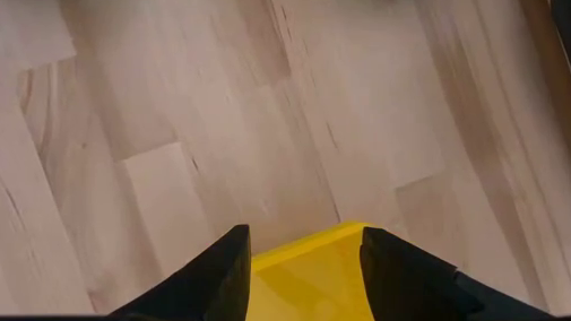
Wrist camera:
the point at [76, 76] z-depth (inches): 9.7
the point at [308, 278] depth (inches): 10.3
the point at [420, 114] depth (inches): 11.1
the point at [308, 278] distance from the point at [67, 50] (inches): 9.1
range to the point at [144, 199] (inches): 9.8
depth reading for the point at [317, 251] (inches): 10.3
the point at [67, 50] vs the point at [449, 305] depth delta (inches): 7.3
